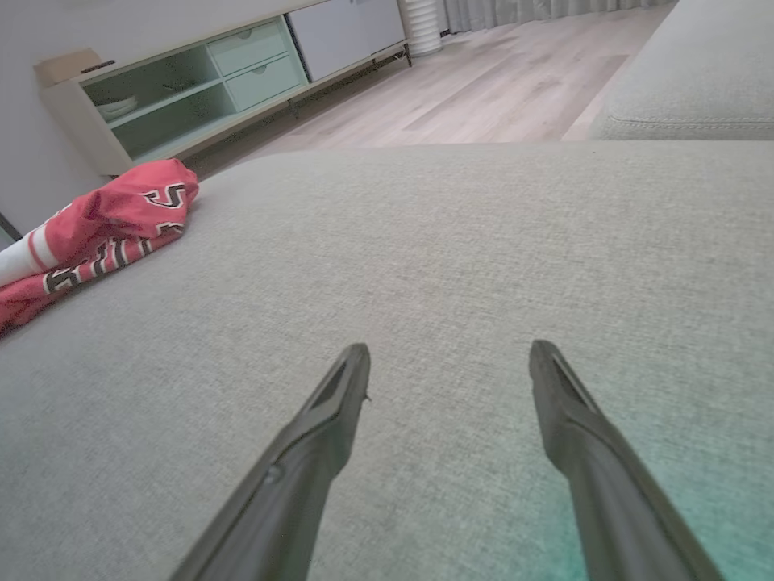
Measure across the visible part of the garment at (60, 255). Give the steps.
Physical size ≈ 5.1 cm
Opposite edges: (43, 224), (78, 285)
Size in the image = √((78 − 43)² + (285 − 224)²) = 70 px
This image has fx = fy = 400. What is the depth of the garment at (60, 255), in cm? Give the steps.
Distance = focal length × physical size / size in the image = 400 × 5.1 / 70 = 29.1 cm
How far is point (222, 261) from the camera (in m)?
0.268
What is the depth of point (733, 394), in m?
0.116
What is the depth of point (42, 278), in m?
0.282
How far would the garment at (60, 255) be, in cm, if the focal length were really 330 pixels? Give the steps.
Distance = focal length × physical size / size in the image = 330 × 5.1 / 70 = 24.0 cm
